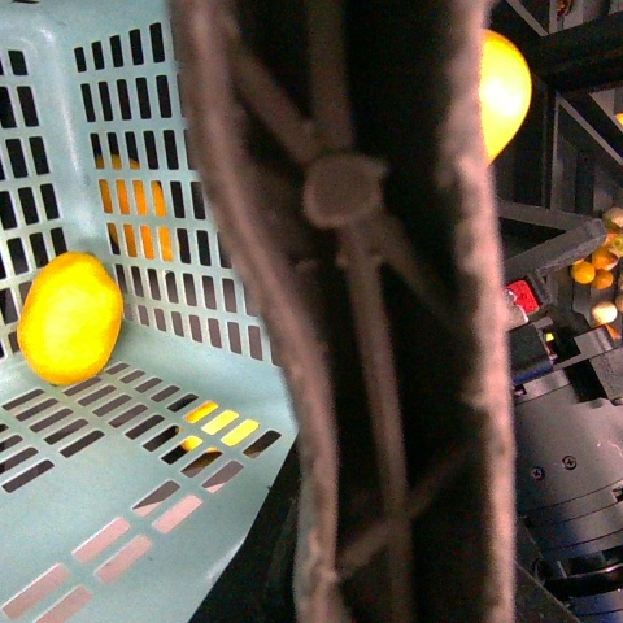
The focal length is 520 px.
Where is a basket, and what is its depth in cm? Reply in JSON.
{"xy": [92, 500], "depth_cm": 23.5}
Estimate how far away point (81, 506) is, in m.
0.23
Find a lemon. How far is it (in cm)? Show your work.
Position in the image: (72, 312)
Endpoints: (50, 382), (92, 256)
Apparent size = √((92 − 50)² + (382 − 256)²) = 133 px
True size ≈ 7.9 cm
Distance from the camera = focal length × true size ÷ apparent size = 520 × 7.9 ÷ 133 = 30.9 cm
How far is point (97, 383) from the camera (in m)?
0.32
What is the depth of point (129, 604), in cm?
18.8
